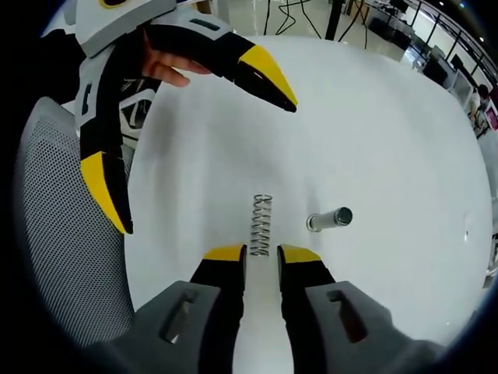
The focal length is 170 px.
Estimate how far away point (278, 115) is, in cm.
18.2
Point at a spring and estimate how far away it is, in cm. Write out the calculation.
Location: (261, 212)
Endpoints: (259, 256), (262, 194)
Apparent span = √((262 - 259)² + (256 - 194)²) = 62 px
Real span ≈ 5.4 cm
Depth = focal length × real span / apparent span = 170 × 5.4 / 62 = 14.8 cm
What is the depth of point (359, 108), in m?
0.188
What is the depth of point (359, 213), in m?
0.138
